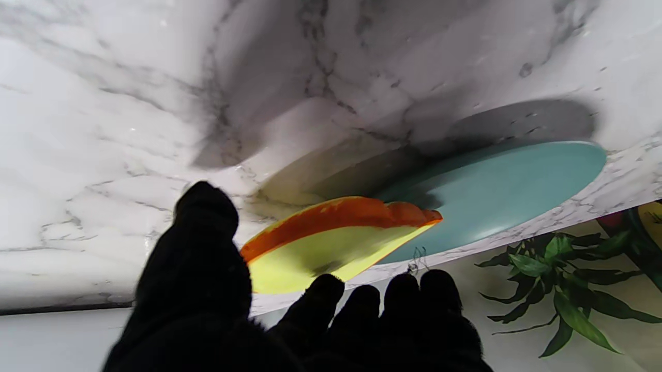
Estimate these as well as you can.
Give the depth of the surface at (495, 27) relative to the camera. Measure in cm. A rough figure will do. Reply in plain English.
Roughly 9 cm.
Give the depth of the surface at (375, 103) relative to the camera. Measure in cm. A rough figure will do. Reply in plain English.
Roughly 11 cm.
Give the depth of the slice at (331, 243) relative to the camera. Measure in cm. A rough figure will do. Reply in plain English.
Roughly 12 cm.
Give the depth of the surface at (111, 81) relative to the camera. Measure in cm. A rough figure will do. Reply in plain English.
Roughly 8 cm.
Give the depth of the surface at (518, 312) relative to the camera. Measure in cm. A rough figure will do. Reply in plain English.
Roughly 62 cm.
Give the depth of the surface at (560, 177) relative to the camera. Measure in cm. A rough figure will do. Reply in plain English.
Roughly 17 cm.
